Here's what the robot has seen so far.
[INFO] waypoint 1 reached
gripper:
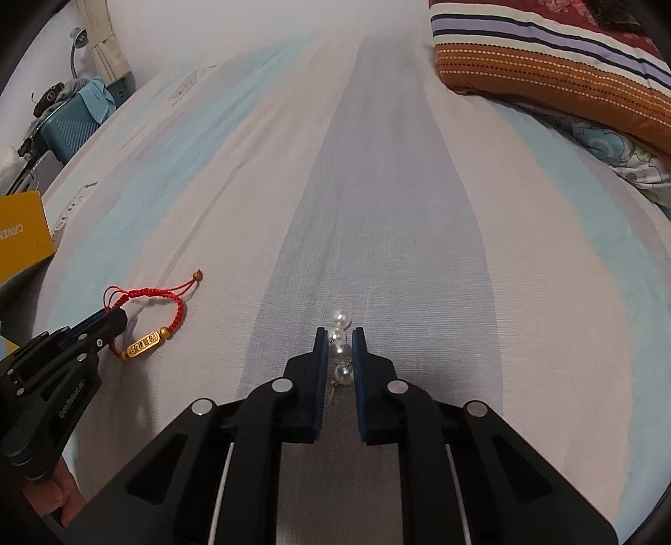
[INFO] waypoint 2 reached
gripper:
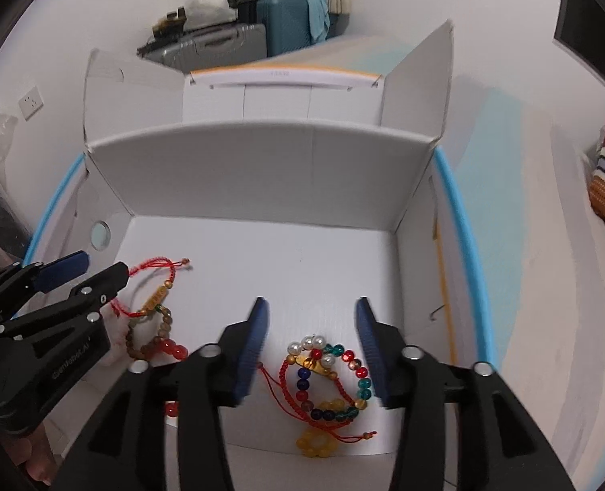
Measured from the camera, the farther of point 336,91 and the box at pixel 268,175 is point 336,91.
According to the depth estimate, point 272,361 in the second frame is 18.8 centimetres from the camera.
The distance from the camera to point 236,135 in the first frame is 30.2 centimetres.
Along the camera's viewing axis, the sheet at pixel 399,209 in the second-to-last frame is 19.8 centimetres out.
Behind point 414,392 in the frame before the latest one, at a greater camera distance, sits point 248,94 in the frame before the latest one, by 33.2 centimetres.
